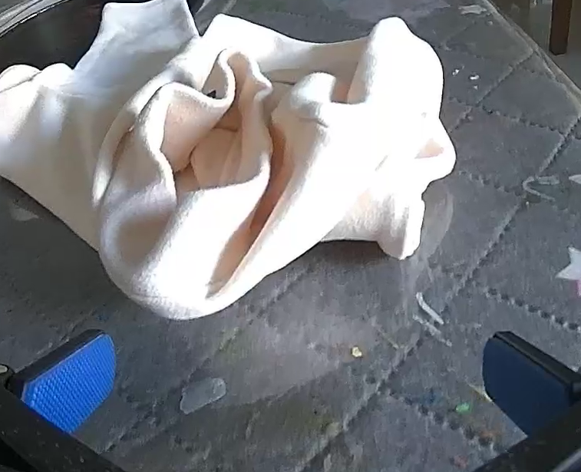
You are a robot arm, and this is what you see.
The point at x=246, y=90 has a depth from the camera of 216 millimeters.
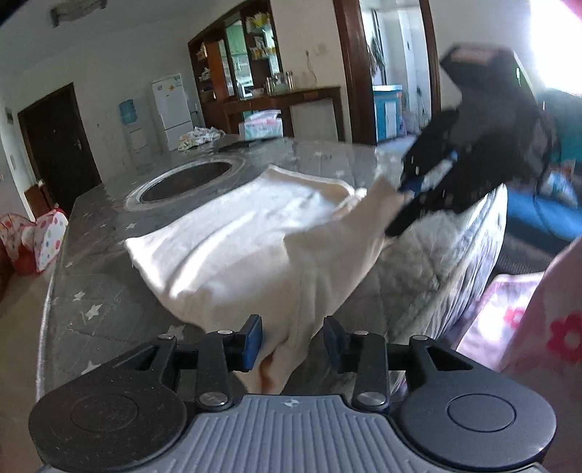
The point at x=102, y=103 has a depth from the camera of 2869 millimeters.
